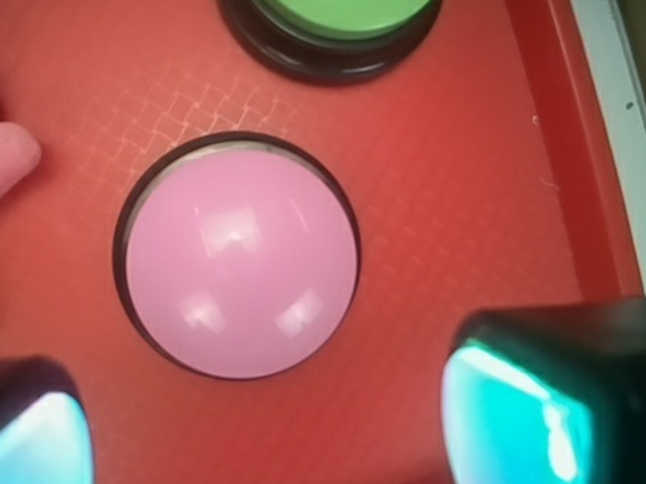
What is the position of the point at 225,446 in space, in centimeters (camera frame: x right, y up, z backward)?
(-3.7, -7.9, -18.7)

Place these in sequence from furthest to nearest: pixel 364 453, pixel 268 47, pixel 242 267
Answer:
pixel 364 453 > pixel 268 47 > pixel 242 267

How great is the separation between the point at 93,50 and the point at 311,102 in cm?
8.5

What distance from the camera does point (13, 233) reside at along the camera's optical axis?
0.167 m

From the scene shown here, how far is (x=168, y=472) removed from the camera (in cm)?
18.3

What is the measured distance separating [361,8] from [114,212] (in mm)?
113

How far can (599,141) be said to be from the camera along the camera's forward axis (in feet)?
0.624

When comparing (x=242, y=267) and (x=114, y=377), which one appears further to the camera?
(x=114, y=377)

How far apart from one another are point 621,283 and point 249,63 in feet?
0.552

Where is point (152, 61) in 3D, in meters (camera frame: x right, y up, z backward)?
(-0.064, 0.068, -0.173)

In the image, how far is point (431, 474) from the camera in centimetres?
20.4

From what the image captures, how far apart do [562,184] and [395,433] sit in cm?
12.1

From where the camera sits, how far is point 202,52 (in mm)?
176

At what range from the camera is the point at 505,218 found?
0.203 m

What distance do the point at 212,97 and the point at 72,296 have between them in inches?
3.59

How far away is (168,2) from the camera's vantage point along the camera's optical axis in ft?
0.567

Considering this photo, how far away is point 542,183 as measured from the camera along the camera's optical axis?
8.07 inches

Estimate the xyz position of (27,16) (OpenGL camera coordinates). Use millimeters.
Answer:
(-110, 84, -163)

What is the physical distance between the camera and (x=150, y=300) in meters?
0.145

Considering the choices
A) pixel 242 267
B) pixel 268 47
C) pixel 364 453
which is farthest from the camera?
pixel 364 453

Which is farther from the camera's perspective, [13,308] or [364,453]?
[364,453]

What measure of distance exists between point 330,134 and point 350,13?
0.048 metres
